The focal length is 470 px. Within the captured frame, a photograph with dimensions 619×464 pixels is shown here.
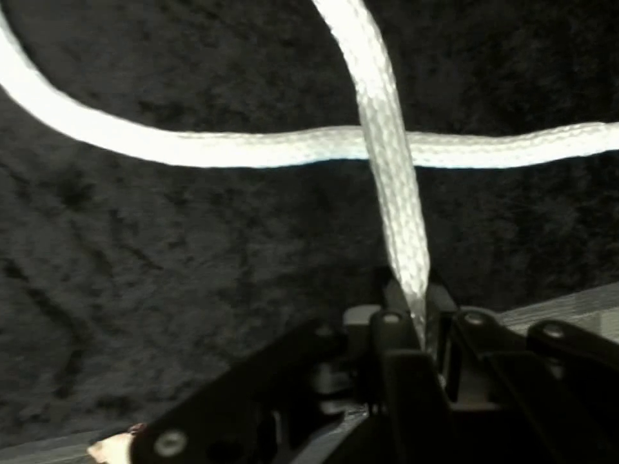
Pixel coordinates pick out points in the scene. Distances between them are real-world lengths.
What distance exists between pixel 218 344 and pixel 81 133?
122 millimetres

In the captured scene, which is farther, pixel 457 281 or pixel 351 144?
pixel 457 281

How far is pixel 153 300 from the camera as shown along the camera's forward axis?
0.239 meters

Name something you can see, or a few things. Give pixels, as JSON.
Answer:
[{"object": "white braided rope", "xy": [267, 147]}]

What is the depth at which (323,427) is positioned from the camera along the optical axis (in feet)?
0.392

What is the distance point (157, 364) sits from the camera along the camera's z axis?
25.4cm

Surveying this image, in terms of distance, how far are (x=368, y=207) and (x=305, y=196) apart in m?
0.030

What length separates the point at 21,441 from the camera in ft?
0.895

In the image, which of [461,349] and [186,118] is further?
[186,118]

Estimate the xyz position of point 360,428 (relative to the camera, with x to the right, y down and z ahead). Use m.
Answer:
(0.010, 0.038, 0.091)

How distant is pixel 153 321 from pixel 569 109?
0.218 meters

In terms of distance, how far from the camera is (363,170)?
21.3cm

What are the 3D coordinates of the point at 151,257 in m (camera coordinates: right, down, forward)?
(-0.076, 0.012, 0.229)

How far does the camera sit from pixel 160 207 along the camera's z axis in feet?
0.719

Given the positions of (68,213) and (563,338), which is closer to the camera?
(563,338)

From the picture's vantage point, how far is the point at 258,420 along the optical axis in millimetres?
94

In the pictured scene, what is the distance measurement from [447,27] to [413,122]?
0.039m

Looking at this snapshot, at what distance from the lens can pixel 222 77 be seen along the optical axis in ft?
0.645
